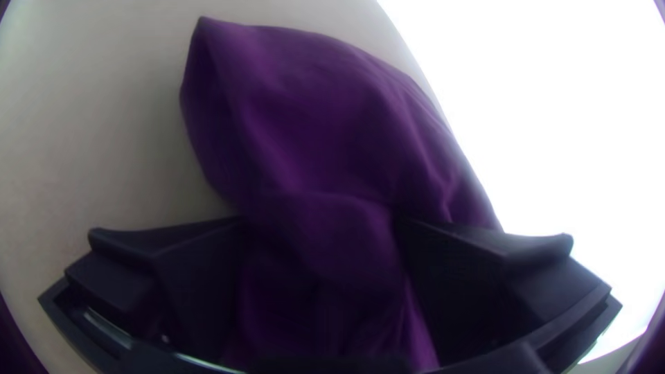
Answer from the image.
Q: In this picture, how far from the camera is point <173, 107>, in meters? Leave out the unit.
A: 0.085
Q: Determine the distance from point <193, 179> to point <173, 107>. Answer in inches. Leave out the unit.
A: 1.3
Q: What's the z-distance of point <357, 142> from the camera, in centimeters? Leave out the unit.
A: 10.3
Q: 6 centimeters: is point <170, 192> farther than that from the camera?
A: yes
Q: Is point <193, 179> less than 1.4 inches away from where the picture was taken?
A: no
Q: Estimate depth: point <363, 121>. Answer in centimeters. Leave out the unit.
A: 10.3
